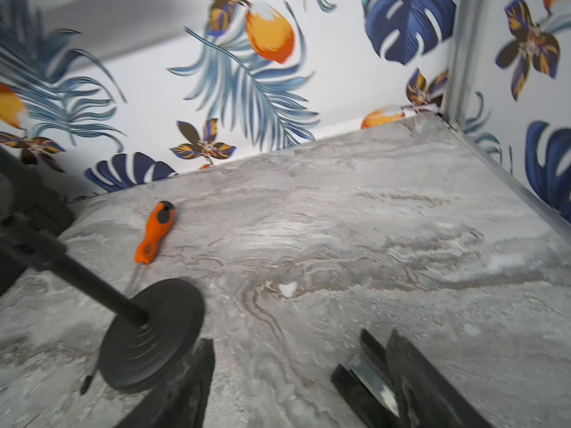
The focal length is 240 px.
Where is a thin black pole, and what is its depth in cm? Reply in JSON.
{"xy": [66, 268], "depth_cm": 20.0}
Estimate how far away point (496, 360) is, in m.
0.197
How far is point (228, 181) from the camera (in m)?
0.479
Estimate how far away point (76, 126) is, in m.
0.494
